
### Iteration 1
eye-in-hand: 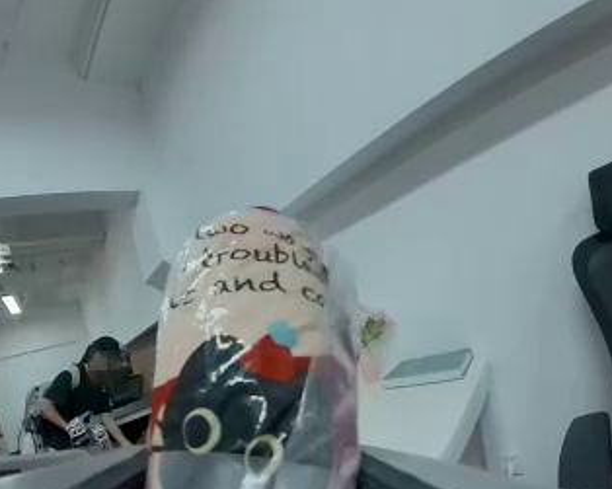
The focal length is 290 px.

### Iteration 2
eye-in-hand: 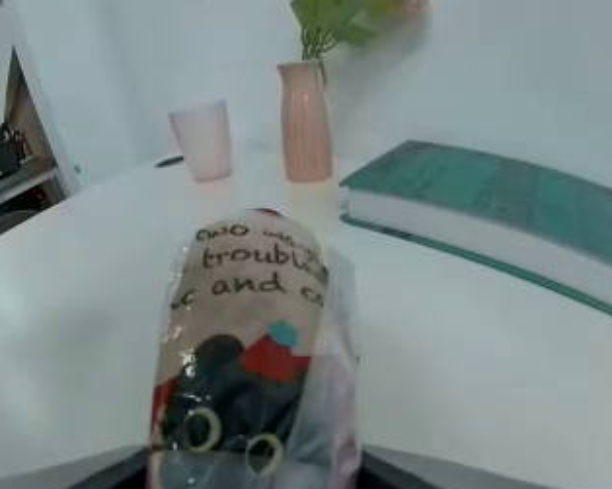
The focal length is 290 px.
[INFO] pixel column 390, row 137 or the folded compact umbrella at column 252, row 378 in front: the folded compact umbrella at column 252, row 378
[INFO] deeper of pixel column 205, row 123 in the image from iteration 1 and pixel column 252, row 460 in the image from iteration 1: pixel column 205, row 123 in the image from iteration 1
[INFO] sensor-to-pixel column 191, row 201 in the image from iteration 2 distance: 0.34m
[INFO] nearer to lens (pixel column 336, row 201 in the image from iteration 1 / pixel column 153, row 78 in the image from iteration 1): pixel column 336, row 201 in the image from iteration 1
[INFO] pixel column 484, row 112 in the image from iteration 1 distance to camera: 0.83m
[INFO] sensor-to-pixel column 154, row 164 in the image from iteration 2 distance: 0.54m
